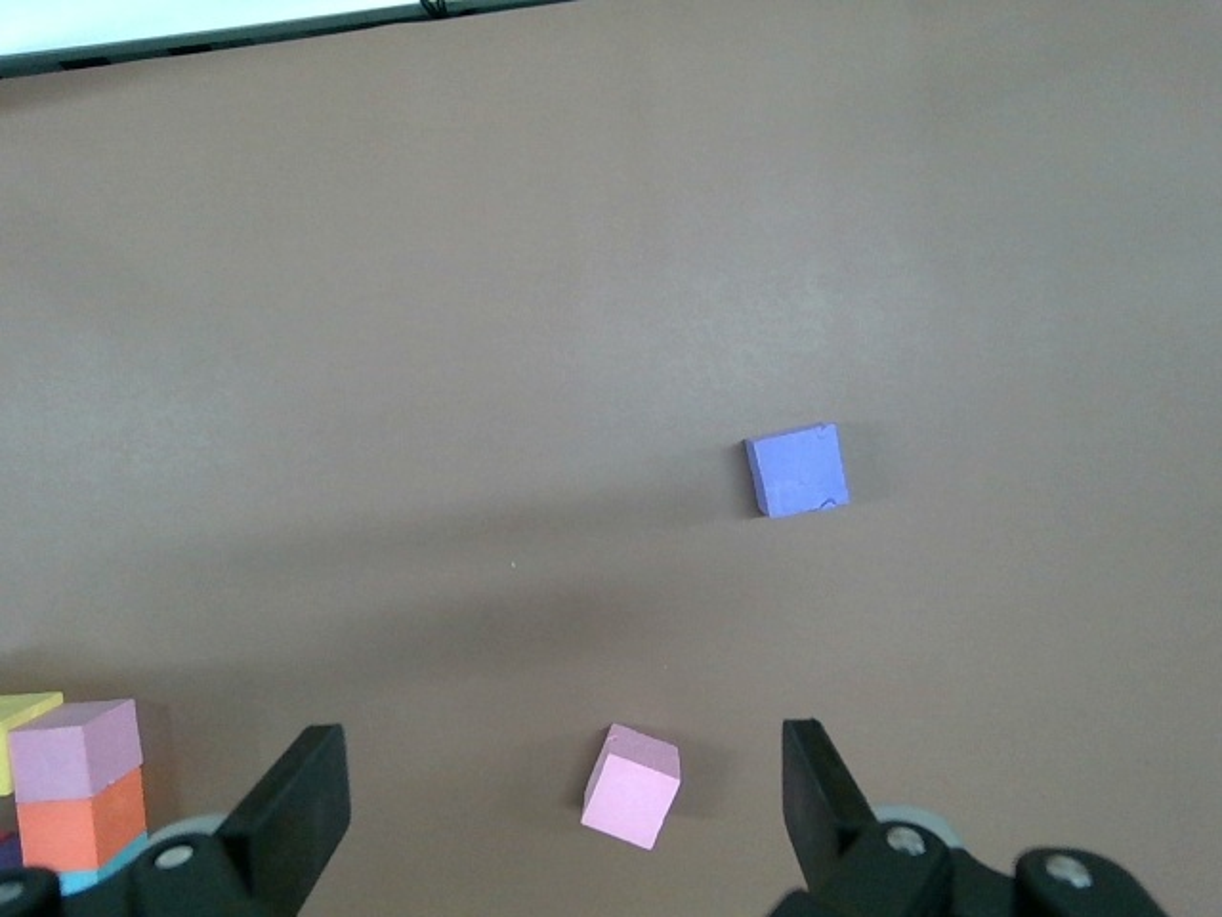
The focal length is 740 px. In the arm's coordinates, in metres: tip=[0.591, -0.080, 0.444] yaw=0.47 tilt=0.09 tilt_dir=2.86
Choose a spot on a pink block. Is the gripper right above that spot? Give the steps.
Pink block: at (634, 782)
Going straight down, the gripper lands at: (634, 504)
Error right in the image ≈ 0.000 m
Error up in the image ≈ -0.206 m
Image right, in the arm's axes = (cos(yaw), sin(yaw)) = (cos(0.47), sin(0.47)) = (0.892, 0.453)
Image up, in the arm's axes = (-sin(yaw), cos(yaw)) = (-0.453, 0.892)
Move = error right × image right + error up × image up = 0.000 × (0.892, 0.453) + (-0.206) × (-0.453, 0.892) = (0.093, -0.184) m
Target = tip + move = (0.591, -0.080) + (0.093, -0.184) = (0.684, -0.264) m
Length of the move = √(0.093² + (-0.184)²) = 0.206 m
Lined up (within 0.02 m)? 0.206 ≥ 0.02, so no
